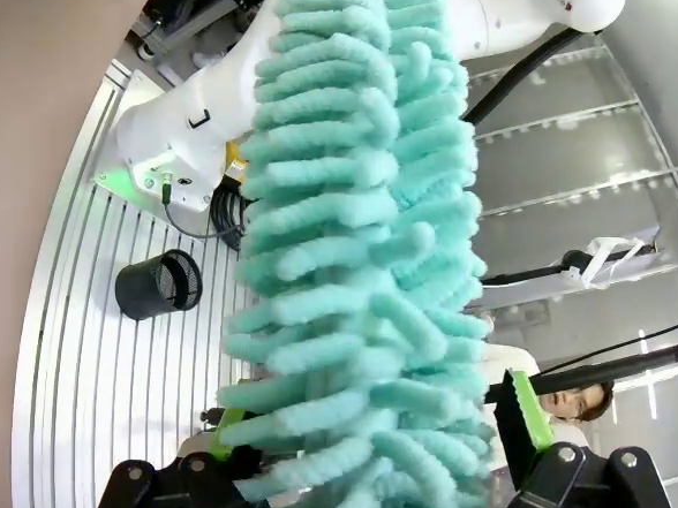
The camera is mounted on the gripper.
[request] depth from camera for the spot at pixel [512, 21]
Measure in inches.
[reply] 16.4 inches
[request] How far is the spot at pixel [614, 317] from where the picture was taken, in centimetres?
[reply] 203.0 centimetres
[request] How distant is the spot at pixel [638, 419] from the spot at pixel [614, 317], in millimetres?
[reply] 623 millimetres
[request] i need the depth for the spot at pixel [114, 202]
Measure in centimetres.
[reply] 54.0 centimetres
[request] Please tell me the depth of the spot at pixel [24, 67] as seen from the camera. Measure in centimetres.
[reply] 29.9 centimetres
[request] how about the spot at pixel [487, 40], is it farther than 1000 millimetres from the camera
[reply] nope
